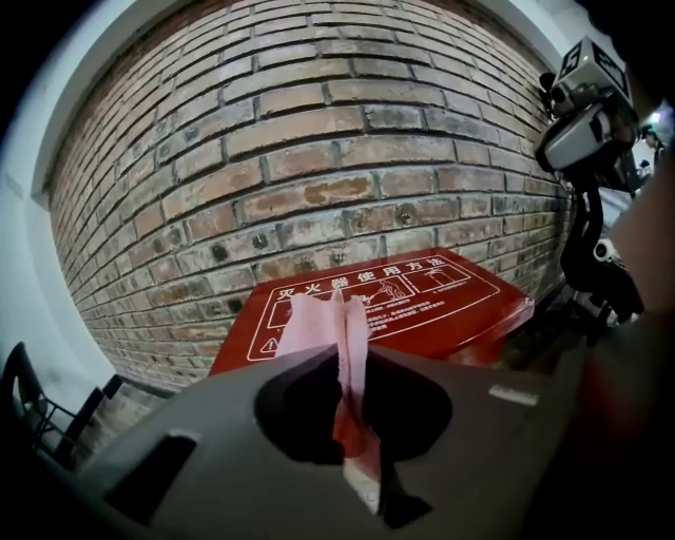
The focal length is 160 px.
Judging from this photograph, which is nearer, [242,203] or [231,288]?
[242,203]

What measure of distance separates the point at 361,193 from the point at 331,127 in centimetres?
12.6

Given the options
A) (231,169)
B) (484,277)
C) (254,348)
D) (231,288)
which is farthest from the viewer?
(231,288)

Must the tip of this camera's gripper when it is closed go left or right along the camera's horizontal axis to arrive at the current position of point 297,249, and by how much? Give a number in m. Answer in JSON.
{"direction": "left", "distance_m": 0.085}

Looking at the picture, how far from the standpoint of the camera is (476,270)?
0.621ft

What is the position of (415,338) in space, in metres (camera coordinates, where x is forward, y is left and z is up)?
(0.124, -0.064, -0.061)

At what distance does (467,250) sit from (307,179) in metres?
0.39

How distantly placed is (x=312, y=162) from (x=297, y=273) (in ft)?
0.65

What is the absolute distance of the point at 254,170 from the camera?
8.81 inches

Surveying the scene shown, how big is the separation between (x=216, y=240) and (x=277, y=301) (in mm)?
183

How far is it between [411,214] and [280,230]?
9.65 inches

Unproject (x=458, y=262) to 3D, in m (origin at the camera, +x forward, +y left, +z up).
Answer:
(0.222, -0.188, 0.010)

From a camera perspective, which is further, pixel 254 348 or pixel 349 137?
pixel 349 137

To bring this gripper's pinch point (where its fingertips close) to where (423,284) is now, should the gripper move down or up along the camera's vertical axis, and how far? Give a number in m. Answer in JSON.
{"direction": "up", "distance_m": 0.033}

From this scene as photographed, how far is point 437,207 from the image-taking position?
281 millimetres

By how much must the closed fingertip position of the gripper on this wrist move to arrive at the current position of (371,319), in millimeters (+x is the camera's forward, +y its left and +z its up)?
(45, -23, 2)

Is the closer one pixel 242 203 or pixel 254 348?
pixel 254 348

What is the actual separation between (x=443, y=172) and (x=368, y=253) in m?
0.23

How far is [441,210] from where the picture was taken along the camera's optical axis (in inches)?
11.16

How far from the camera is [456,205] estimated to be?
28.3 cm

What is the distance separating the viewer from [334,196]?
256 millimetres

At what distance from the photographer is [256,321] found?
176 millimetres

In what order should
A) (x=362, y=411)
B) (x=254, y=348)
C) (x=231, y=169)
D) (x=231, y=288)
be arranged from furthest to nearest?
(x=231, y=288) → (x=231, y=169) → (x=254, y=348) → (x=362, y=411)

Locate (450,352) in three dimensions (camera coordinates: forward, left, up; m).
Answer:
(0.103, -0.087, -0.067)

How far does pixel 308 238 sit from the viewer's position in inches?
10.85

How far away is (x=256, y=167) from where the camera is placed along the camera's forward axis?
0.730 feet

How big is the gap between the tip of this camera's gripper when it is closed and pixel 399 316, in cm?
6.4
